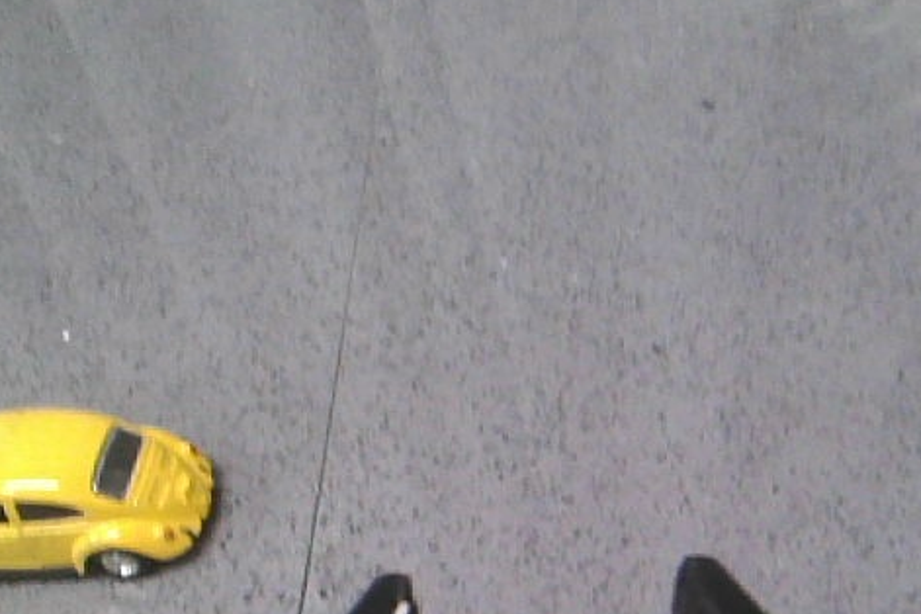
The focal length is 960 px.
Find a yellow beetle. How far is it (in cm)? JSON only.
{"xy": [43, 489], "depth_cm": 28.8}
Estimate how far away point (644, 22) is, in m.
0.55
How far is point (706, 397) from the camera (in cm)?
35.4
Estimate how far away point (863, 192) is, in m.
0.44
